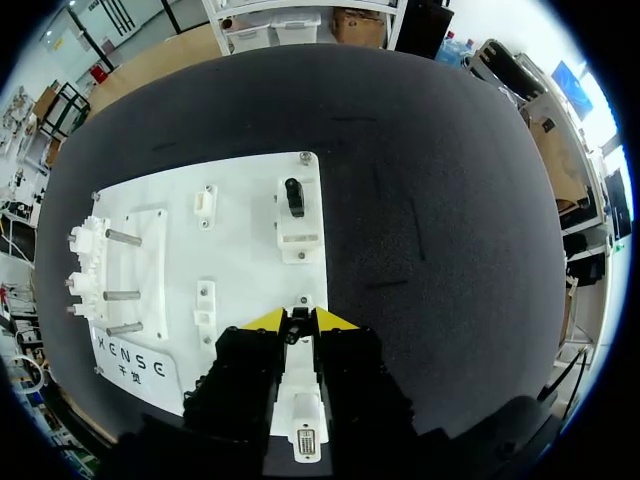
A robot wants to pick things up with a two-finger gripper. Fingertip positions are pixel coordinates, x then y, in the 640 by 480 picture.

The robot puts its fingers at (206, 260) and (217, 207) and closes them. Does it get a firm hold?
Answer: No

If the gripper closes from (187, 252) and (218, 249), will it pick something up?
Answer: No

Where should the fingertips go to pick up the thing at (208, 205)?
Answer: [[189, 209], [224, 209]]

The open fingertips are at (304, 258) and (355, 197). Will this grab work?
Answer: No

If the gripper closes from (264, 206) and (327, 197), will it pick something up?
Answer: Yes

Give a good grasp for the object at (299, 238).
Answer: [[273, 237], [310, 174]]

